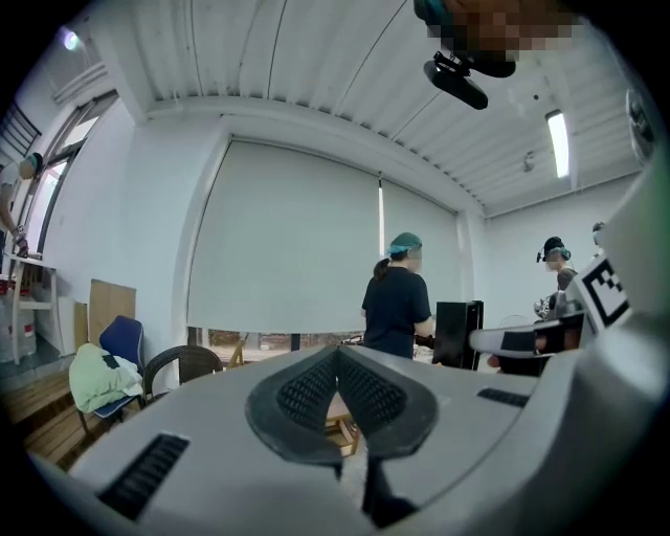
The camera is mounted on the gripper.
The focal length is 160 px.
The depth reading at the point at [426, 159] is 1.81 m.
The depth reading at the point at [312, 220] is 1.43 m.
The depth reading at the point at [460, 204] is 2.34 m.
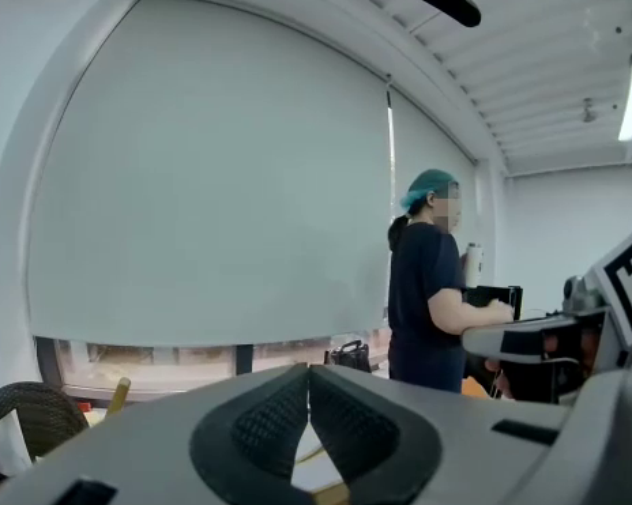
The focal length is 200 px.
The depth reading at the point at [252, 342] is 0.80 m.
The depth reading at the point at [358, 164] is 1.13 m.
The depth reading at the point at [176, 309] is 0.65 m.
